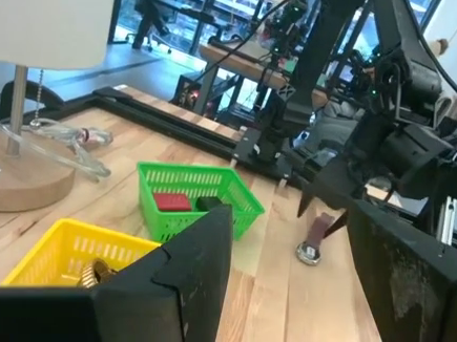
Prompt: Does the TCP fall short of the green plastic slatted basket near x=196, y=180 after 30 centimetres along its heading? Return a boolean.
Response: True

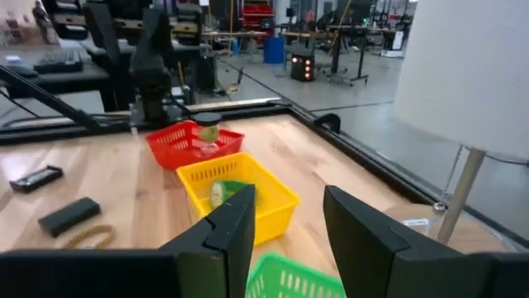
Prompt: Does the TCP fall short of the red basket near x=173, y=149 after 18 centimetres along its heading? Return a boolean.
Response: True

